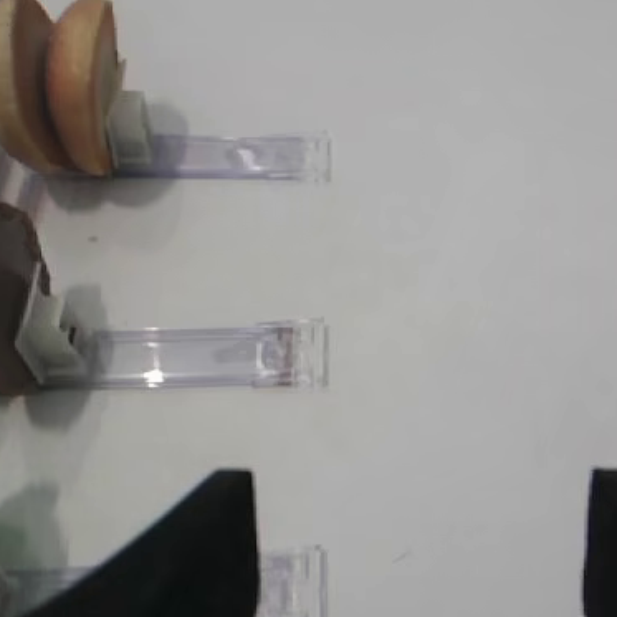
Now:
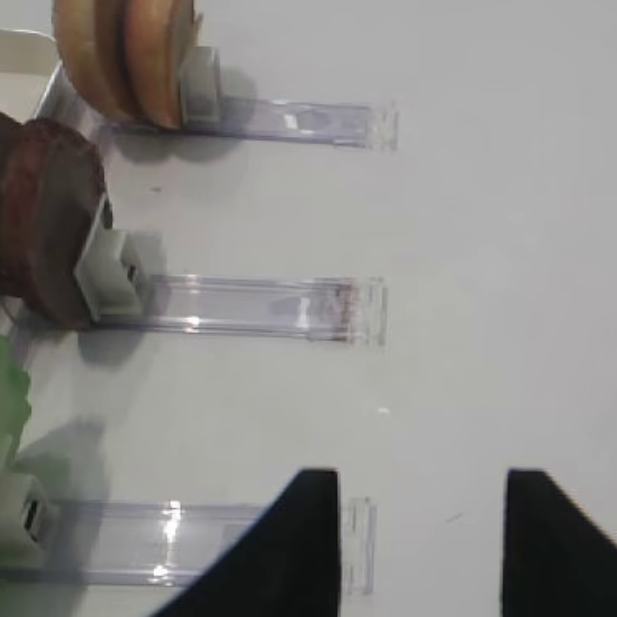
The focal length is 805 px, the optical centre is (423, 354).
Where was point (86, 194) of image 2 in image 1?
[20, 260]
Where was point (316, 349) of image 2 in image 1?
[261, 395]
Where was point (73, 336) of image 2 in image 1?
[20, 400]
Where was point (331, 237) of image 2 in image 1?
[270, 277]
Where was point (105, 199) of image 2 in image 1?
[40, 265]
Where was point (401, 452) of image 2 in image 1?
[349, 494]
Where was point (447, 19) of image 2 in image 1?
[374, 35]
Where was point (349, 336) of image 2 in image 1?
[293, 380]
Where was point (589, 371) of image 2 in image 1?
[525, 398]
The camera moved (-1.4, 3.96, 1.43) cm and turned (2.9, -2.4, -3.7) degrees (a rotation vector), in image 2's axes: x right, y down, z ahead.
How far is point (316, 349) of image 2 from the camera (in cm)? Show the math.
Same point in image 1: (261, 395)
Lens distortion: small
Without the rotation = (261, 395) rotated by (-2.9, 2.4, 3.7) degrees = (292, 426)
Parallax in y = 426 - 349 = 77 px
Pixels from centre = 426 - 354 = 72 px
Depth = (focal length * move down - pixels from centre * move ahead) / parallax = (805 * 3.96 - 72 * 1.43) / 77 = (3187.8 - 102.96) / 77 = 3084.84 / 77 = 40.1 cm
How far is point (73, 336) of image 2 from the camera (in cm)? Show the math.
Same point in image 1: (20, 400)
Lens distortion: small
Without the rotation = (20, 400) rotated by (-2.9, 2.4, 3.7) degrees = (57, 415)
Parallax in y = 415 - 336 = 79 px
Pixels from centre = 415 - 354 = 61 px
Depth = (focal length * move down - pixels from centre * move ahead) / parallax = (805 * 3.96 - 61 * 1.43) / 79 = (3187.8 - 87.23) / 79 = 3100.57 / 79 = 39.2 cm
